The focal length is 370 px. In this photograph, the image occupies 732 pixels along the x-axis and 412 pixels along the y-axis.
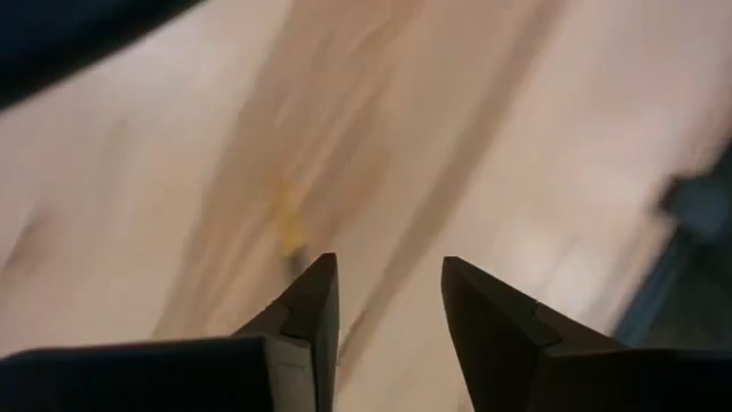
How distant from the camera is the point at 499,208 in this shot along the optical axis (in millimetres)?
193

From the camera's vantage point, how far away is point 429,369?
0.650ft

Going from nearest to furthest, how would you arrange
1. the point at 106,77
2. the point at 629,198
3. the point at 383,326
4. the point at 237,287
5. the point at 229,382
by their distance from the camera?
the point at 229,382, the point at 106,77, the point at 237,287, the point at 383,326, the point at 629,198

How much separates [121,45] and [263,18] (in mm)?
54

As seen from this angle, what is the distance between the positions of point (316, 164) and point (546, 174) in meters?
0.123

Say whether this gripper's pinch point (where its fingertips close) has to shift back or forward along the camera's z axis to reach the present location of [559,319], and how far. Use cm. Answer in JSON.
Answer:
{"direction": "back", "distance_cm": 4.2}

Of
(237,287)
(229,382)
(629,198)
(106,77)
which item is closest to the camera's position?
(229,382)

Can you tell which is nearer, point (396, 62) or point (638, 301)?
point (396, 62)

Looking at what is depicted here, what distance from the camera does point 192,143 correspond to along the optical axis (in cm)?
14.9

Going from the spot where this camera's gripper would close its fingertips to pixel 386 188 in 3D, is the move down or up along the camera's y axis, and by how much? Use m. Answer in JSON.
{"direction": "up", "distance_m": 0.029}

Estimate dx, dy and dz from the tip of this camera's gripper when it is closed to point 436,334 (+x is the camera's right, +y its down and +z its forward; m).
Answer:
(0.026, 0.047, 0.086)

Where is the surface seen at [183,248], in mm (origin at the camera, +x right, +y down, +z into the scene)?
(-77, 17, 154)

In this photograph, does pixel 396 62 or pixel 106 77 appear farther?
pixel 396 62

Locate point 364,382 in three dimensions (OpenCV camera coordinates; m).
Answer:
(-0.002, 0.088, 0.188)

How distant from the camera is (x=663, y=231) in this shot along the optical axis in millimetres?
228

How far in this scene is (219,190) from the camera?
155 mm

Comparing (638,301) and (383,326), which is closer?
(383,326)

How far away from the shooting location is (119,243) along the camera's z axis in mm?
147

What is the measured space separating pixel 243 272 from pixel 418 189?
0.089 meters

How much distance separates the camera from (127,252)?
0.149 meters

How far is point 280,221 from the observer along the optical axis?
164 mm

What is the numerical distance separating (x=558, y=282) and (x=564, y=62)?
4.74 inches

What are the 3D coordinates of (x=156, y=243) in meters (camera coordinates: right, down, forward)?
(-0.087, 0.014, 0.151)

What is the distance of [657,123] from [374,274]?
0.187 metres

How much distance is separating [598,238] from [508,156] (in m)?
0.081

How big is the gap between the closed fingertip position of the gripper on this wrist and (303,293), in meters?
0.039

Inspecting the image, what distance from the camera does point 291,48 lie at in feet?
0.502
